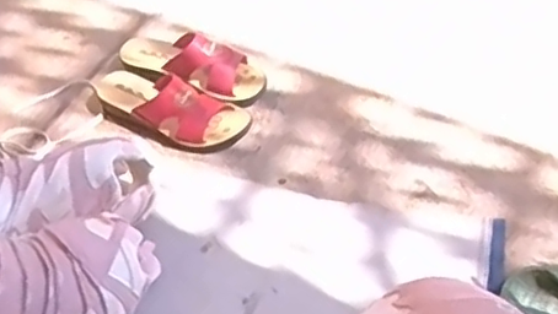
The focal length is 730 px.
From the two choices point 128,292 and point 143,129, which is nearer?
point 128,292

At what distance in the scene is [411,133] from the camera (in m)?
1.02

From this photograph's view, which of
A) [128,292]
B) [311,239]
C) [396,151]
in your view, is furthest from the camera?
[396,151]

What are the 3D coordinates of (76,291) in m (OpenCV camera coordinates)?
(-0.206, 0.137, 0.748)

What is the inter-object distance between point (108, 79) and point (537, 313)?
0.66m

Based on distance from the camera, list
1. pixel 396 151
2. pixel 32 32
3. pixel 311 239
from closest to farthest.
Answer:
1. pixel 311 239
2. pixel 396 151
3. pixel 32 32

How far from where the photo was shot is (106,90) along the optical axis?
1051 mm

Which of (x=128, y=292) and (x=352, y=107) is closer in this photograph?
(x=128, y=292)

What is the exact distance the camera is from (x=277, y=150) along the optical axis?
100.5 centimetres

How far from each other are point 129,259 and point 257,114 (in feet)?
1.11

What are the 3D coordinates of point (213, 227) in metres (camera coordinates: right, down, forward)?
(-0.083, 0.090, 0.928)

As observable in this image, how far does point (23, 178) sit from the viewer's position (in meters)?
0.84

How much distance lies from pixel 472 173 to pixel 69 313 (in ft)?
1.77

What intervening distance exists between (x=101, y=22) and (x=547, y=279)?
806 millimetres

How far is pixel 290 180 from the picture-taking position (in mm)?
977

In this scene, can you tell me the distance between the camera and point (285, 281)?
0.88m

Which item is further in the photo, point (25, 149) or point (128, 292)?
point (25, 149)

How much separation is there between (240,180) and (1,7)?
55.5 centimetres

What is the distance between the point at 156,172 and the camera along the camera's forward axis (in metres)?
0.98

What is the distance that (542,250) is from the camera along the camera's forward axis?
89.9 centimetres

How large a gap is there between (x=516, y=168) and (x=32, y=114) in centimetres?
68.9

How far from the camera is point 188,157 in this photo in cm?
100.4

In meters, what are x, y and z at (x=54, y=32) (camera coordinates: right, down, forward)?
(-0.364, -0.202, 1.184)
